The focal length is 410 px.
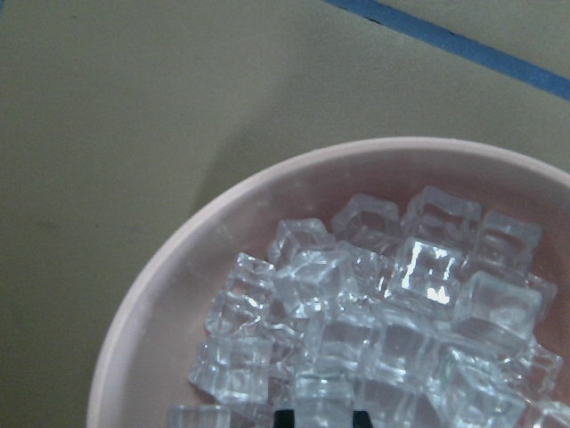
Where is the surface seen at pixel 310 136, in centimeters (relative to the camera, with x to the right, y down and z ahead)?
(1.3, -4.0, 21.9)

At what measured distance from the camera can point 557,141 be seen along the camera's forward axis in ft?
0.70

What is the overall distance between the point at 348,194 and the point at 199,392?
0.11m

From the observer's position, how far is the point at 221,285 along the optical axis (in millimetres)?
181

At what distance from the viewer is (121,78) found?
0.727ft

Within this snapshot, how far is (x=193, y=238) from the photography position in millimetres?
129

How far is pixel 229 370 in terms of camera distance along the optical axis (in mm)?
169

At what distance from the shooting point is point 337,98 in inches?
8.57

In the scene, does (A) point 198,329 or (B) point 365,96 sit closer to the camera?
(A) point 198,329

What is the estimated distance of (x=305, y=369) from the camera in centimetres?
16.4

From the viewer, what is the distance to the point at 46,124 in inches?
8.85

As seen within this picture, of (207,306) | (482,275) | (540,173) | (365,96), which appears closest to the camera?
(540,173)

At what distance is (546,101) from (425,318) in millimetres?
139

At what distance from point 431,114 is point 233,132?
0.10m

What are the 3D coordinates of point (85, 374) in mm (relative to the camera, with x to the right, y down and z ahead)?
(-113, 91, 232)

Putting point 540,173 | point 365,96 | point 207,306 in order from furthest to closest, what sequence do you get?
point 365,96, point 207,306, point 540,173

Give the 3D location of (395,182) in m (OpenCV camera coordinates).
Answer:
(0.042, -0.012, 0.158)

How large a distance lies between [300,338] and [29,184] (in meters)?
0.17

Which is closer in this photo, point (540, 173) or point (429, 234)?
point (540, 173)

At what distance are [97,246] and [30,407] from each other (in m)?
0.10

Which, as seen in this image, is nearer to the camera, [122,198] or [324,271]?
[324,271]

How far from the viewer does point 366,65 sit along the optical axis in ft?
0.71

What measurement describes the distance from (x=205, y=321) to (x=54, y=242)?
10.9 cm
